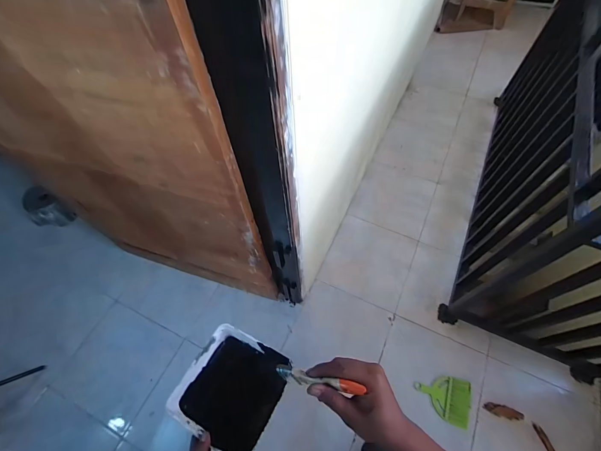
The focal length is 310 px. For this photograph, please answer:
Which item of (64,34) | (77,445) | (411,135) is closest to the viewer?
(64,34)

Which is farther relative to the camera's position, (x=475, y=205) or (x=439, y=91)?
(x=439, y=91)

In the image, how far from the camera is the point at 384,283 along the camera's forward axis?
1378 mm

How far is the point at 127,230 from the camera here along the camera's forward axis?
3.890 feet

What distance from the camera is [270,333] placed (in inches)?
52.99

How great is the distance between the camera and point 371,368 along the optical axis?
0.399 meters

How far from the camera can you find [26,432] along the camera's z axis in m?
1.151

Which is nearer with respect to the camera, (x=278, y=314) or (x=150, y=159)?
(x=150, y=159)

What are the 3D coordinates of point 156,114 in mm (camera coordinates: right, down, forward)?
(-243, -187, 517)

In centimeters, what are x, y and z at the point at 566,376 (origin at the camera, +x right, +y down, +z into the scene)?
(102.4, 58.0, 117.8)

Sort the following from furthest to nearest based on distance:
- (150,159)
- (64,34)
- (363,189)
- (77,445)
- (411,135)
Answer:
(411,135), (363,189), (77,445), (150,159), (64,34)

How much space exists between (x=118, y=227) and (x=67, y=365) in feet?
2.065

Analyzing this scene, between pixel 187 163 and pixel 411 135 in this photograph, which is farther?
pixel 411 135

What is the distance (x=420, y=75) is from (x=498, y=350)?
1695 mm

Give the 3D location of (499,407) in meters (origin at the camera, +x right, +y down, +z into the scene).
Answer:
(0.749, 0.682, 1.150)

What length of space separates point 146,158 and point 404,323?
3.823ft

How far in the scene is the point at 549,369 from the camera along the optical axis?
3.902ft

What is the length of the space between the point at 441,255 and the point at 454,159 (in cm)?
65.3

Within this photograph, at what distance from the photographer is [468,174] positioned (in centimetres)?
167.1

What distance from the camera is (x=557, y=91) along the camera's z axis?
1.085 meters

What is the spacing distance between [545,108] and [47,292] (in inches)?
87.68

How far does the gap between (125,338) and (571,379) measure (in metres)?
1.803

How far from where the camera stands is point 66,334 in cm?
132.7
